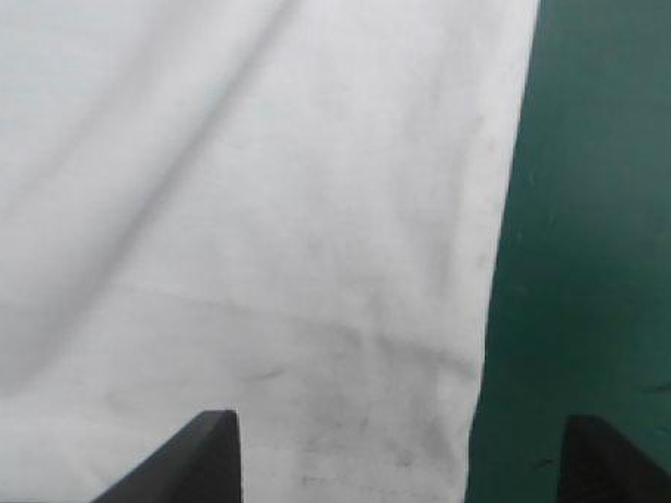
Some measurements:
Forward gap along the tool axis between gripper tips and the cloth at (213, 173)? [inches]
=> 2.0 inches
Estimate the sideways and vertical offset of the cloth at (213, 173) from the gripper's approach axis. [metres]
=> 0.040 metres left, then 0.038 metres up
